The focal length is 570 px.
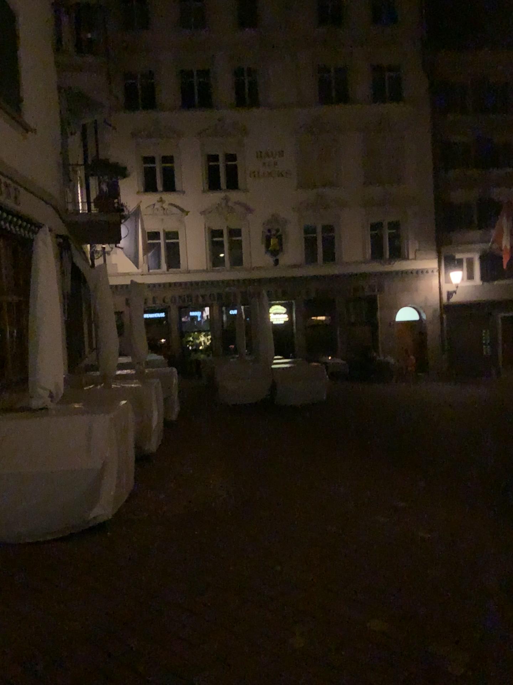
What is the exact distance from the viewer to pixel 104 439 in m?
4.27

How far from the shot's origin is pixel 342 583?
3545 mm

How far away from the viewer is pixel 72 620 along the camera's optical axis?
10.0 ft

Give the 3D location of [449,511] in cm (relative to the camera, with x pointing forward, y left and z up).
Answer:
(492, -168, -152)

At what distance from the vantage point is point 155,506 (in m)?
4.99

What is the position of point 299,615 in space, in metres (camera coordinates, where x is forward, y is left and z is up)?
(3.13, -0.24, -1.54)

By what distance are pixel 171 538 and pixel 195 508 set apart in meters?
0.70

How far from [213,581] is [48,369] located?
7.33 ft

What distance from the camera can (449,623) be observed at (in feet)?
10.2

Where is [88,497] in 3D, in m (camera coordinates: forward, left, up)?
(4.23, 1.25, -1.21)

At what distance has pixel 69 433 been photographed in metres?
4.25

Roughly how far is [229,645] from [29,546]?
1940 millimetres

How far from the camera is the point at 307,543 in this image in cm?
419

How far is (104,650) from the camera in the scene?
2.78 meters

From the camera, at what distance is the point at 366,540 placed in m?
4.27
